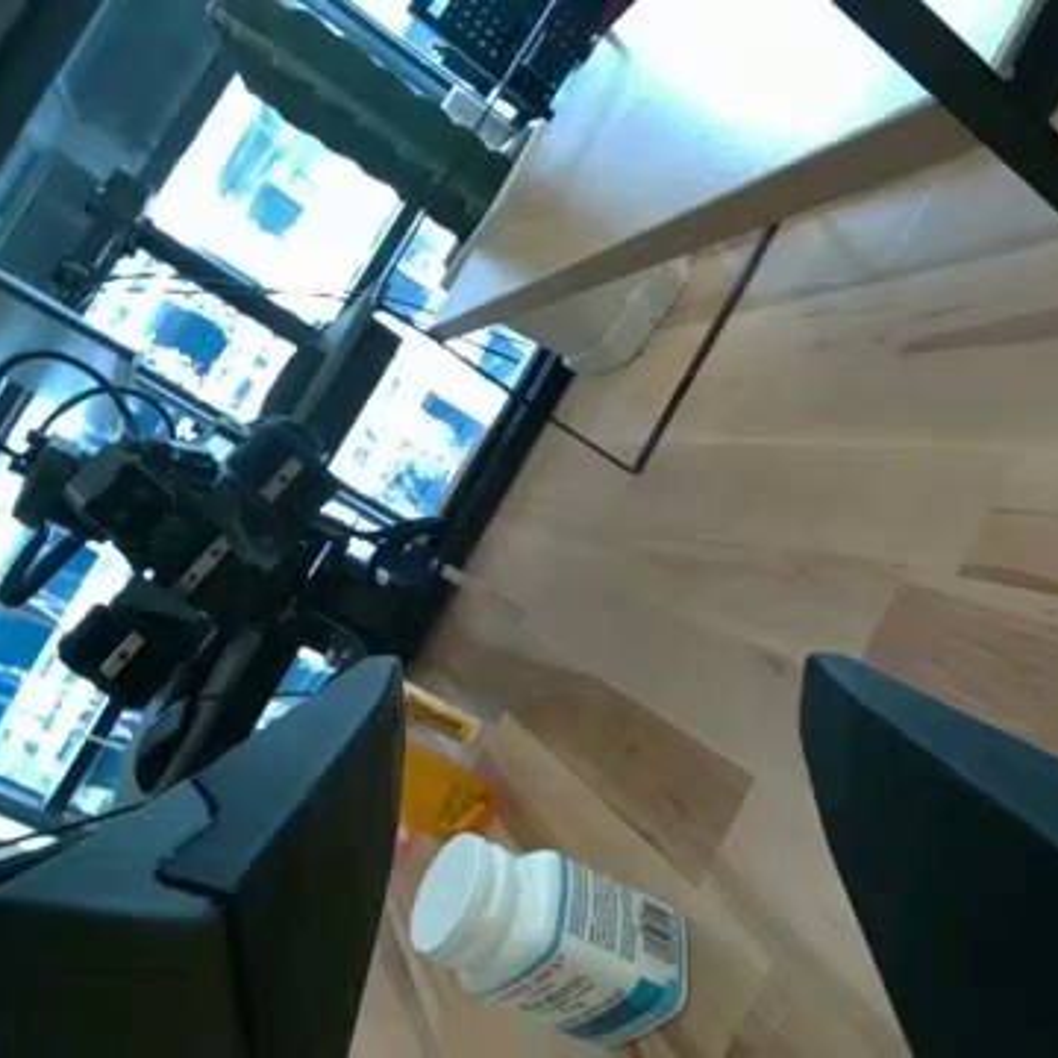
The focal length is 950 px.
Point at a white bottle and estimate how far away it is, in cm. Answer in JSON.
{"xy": [556, 941], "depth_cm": 29.5}
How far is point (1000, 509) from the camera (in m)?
0.31
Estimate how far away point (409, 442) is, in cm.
117.8
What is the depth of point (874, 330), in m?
0.44
